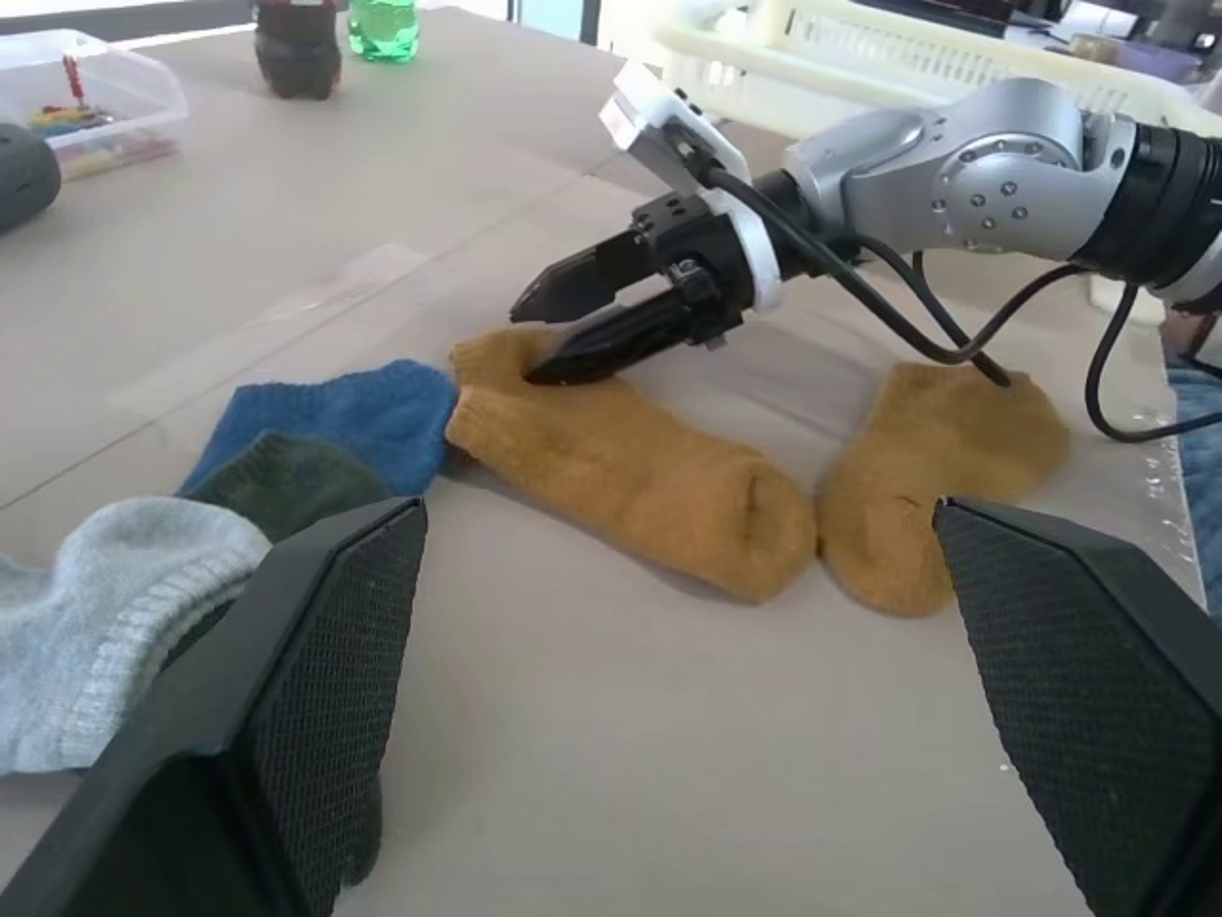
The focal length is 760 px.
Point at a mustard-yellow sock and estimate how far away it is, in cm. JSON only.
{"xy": [690, 501], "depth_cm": 27.0}
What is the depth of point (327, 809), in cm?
6.9
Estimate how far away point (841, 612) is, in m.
0.261
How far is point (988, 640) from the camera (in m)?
0.088
